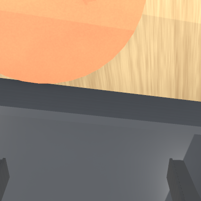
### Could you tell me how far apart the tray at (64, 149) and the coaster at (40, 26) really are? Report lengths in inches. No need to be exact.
3

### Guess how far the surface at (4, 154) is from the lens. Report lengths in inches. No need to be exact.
7

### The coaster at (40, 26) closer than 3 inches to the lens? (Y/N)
N

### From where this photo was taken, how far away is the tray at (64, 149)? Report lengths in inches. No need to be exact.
7

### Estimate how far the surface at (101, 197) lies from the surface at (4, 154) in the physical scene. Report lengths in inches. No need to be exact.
3

